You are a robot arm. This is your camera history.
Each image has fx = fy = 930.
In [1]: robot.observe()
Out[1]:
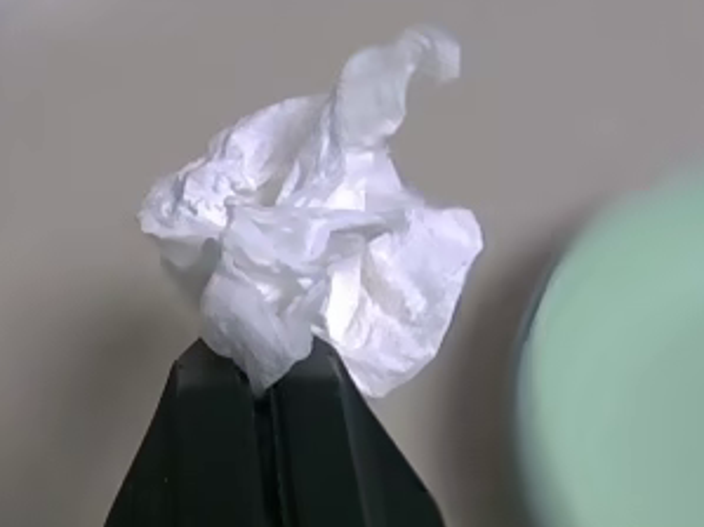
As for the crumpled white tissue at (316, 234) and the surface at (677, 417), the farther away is the surface at (677, 417).
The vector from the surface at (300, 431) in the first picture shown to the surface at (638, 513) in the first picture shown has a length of 12.5 centimetres.
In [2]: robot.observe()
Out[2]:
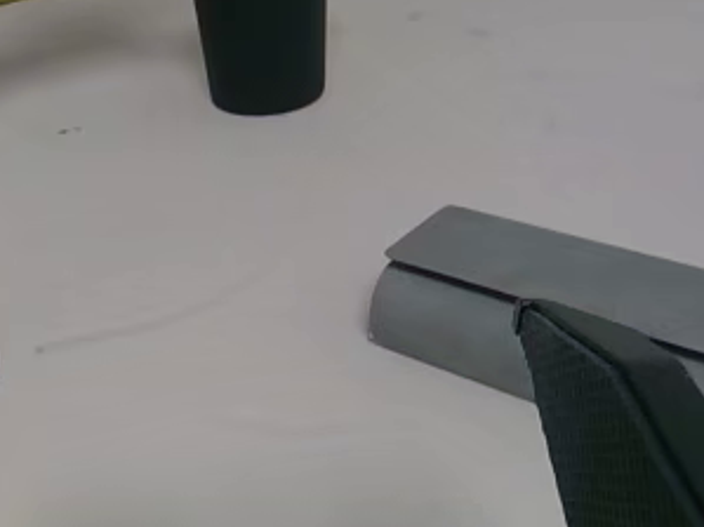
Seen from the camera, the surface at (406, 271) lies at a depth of 30.9 centimetres.
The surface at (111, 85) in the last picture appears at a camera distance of 53.1 centimetres.
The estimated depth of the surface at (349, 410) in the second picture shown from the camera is 29.1 centimetres.
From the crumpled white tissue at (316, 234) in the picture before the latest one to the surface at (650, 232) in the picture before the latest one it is 13.5 centimetres.
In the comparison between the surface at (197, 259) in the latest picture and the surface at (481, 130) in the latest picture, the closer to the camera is the surface at (197, 259) in the latest picture.
